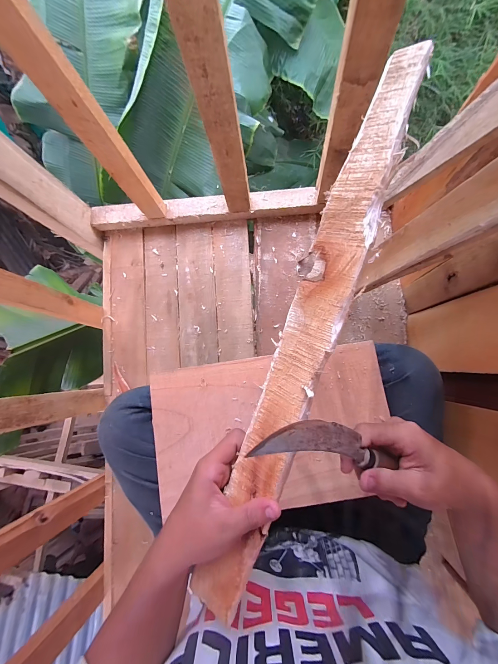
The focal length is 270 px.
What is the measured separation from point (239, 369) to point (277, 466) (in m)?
0.182

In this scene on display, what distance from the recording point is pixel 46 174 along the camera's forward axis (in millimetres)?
544

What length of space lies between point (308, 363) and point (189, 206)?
56.6 cm

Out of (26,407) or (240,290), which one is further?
(240,290)

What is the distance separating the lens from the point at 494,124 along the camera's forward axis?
0.915 feet

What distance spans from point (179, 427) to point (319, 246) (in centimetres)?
30.2

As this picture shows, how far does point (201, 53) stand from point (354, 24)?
0.179 m

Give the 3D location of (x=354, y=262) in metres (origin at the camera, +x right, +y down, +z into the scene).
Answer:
(0.086, -0.057, 0.222)

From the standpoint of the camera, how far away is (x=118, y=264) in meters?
0.689

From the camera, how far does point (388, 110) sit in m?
0.228

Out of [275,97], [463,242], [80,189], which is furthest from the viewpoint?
[275,97]

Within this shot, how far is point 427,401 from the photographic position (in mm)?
384

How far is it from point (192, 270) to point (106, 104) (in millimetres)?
1040

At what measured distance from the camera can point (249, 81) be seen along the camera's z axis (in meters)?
1.021

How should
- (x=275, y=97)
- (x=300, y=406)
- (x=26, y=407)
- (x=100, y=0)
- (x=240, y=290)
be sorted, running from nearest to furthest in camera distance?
(x=300, y=406) < (x=26, y=407) < (x=240, y=290) < (x=100, y=0) < (x=275, y=97)

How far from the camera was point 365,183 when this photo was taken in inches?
9.02

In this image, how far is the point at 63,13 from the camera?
1.011 m

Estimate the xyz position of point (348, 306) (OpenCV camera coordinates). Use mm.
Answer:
(81, -21, 222)

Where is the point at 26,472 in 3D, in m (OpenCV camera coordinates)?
(-1.333, 0.846, 1.631)

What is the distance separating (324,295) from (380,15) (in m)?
0.338

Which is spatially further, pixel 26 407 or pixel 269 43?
pixel 269 43

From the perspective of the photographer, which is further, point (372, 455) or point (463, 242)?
point (463, 242)

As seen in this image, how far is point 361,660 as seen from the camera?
22.9 centimetres
